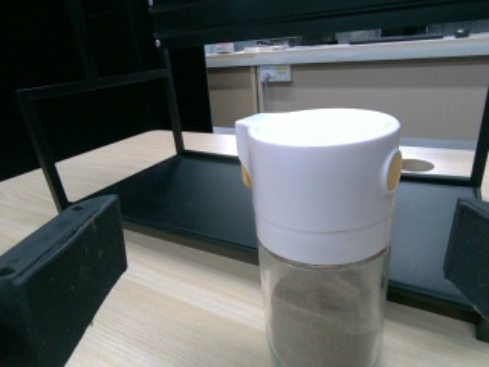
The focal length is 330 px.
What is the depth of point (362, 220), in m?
0.126
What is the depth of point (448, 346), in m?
0.186
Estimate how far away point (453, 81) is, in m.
1.462
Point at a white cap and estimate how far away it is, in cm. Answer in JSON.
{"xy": [320, 156], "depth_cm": 11.3}
